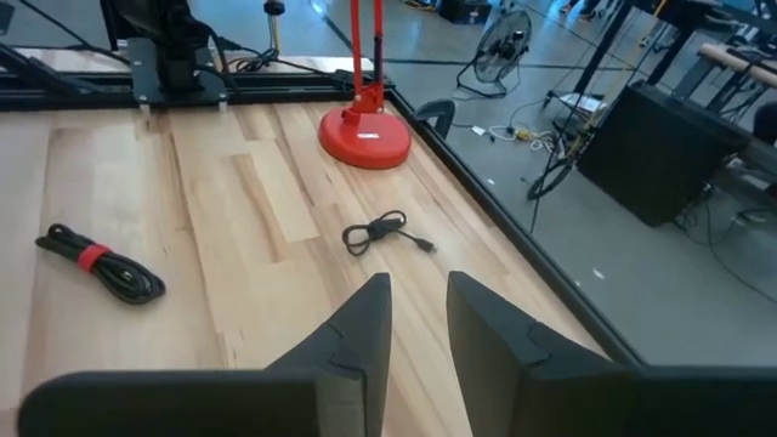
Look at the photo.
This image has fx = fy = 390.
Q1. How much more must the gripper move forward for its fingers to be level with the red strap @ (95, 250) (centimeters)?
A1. about 23 centimeters

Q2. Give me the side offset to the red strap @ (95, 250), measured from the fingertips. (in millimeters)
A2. left 278 millimeters

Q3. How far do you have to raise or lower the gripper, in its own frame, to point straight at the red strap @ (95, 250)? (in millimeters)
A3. down 96 millimeters

